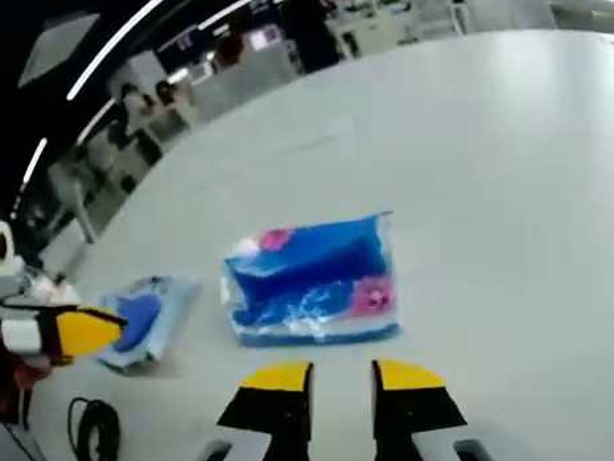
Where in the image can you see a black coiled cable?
(95,441)

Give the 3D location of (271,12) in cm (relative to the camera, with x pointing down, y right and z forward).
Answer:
(-250.6, -47.6, 249.0)

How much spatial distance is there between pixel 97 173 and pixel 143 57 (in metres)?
1.90

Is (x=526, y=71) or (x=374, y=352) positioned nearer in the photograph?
(x=374, y=352)

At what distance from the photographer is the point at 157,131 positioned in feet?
7.84

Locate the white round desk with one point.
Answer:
(584, 177)

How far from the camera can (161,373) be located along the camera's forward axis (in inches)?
8.45

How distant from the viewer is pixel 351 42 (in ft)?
7.77

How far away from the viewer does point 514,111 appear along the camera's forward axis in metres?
0.26

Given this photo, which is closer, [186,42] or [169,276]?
[169,276]

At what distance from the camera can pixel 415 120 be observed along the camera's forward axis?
1.093 ft

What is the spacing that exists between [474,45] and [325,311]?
0.78 meters

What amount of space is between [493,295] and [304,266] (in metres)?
0.13

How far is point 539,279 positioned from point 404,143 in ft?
0.72

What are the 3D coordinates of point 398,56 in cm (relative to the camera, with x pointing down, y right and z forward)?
(-49.0, 24.2, 64.1)

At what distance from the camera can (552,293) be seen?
0.12 m

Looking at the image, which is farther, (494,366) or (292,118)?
(292,118)

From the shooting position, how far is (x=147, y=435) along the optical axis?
0.552 feet

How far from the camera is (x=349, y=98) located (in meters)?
0.50
